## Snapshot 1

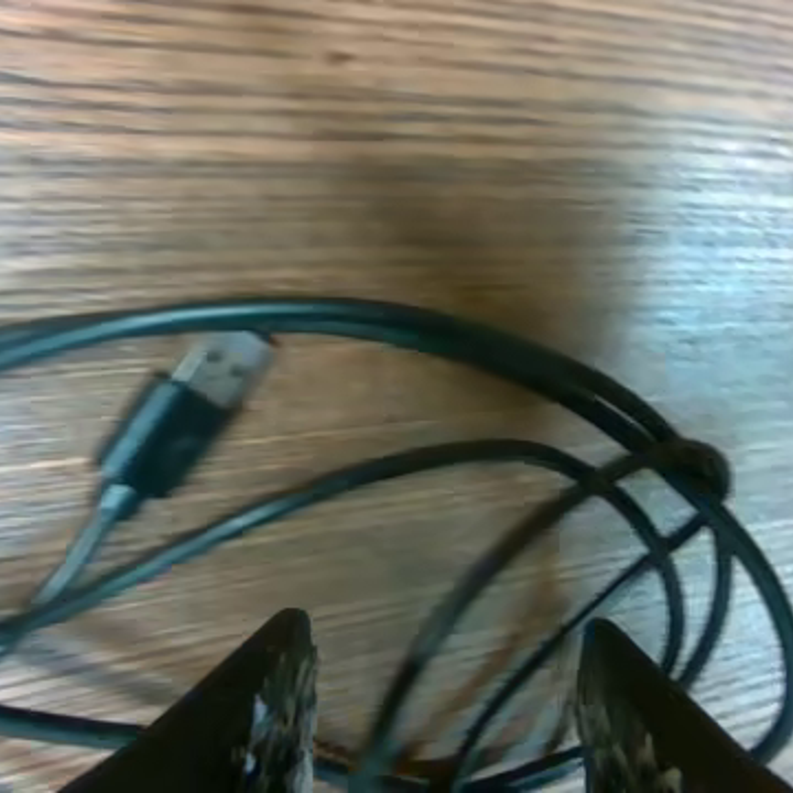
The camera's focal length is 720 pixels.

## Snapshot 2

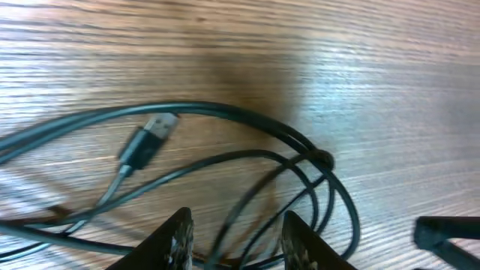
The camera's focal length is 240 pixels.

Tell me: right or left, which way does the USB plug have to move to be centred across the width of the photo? right
